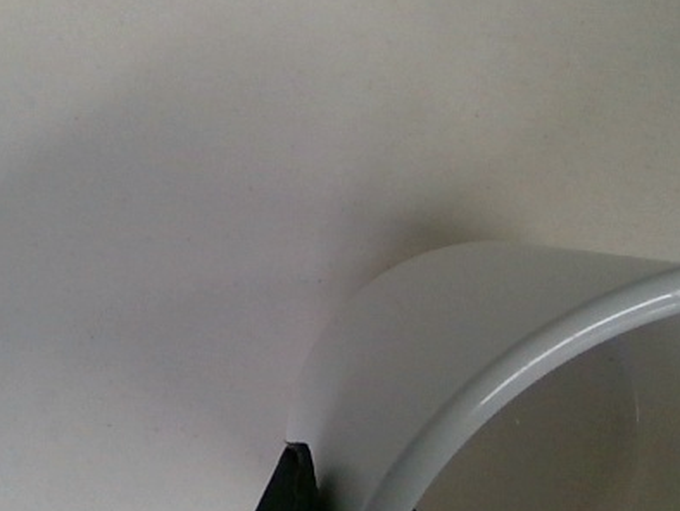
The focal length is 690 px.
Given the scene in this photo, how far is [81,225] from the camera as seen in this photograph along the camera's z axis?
0.540ft

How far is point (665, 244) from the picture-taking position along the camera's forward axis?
0.597 feet

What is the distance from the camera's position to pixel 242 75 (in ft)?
0.563

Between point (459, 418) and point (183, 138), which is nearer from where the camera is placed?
point (459, 418)

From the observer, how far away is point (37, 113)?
0.165 meters

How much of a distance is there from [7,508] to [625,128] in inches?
7.12

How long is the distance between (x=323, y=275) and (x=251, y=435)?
0.143ft

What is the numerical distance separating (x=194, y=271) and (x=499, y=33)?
95 millimetres

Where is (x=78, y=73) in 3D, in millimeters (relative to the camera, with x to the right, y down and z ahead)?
(-64, -45, 167)

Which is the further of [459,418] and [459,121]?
[459,121]

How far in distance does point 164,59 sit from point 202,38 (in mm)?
11

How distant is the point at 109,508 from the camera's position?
162mm

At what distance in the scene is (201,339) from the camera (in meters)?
0.167

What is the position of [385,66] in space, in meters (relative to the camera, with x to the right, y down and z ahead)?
(0.011, -0.046, 0.176)

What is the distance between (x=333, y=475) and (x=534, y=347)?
0.105 feet

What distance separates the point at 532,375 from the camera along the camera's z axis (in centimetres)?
6.8

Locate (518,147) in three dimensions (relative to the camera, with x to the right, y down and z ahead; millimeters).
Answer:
(43, -26, 179)

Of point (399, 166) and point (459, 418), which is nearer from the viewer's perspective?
point (459, 418)

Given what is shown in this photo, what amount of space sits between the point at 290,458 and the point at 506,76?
12.2 centimetres

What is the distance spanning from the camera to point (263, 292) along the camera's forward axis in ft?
0.554

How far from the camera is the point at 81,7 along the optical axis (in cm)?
16.8
